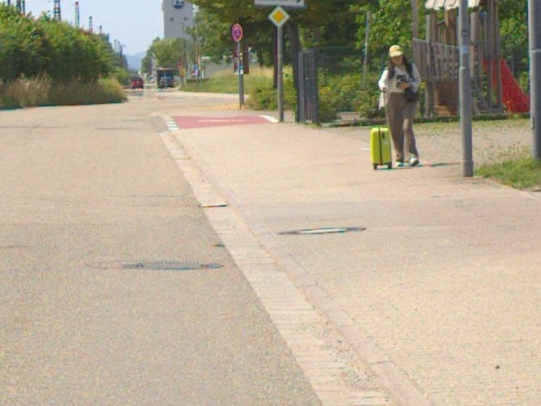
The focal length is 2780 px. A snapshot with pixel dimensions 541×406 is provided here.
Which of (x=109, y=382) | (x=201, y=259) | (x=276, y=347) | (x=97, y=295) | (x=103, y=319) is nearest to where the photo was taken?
(x=109, y=382)

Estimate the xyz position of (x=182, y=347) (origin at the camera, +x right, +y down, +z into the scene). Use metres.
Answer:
(-0.51, 0.83, 16.08)

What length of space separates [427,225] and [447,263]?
4893 mm

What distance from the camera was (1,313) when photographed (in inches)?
717

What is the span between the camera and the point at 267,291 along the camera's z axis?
20.1m

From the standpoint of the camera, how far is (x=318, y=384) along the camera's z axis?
14.2 meters

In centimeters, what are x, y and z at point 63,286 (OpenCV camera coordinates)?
(-153, 61, 2059)

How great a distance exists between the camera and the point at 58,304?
19.0 metres

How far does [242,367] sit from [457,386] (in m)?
1.71

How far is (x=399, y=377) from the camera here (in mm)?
14204

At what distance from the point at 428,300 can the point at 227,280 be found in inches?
114

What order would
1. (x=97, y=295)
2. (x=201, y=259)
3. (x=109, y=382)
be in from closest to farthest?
(x=109, y=382), (x=97, y=295), (x=201, y=259)

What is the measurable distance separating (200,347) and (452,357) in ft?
5.79

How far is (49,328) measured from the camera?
17.2 meters

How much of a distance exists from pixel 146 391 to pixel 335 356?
74.2 inches

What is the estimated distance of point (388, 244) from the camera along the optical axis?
2444cm

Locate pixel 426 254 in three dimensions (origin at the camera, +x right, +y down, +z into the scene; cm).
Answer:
(127, 42, 2292)

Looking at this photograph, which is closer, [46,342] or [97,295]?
[46,342]

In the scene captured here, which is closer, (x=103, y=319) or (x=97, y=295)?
(x=103, y=319)

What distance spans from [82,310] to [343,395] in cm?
519

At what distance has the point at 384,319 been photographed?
685 inches

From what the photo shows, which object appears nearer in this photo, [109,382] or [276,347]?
[109,382]

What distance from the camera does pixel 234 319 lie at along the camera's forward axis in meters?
17.9
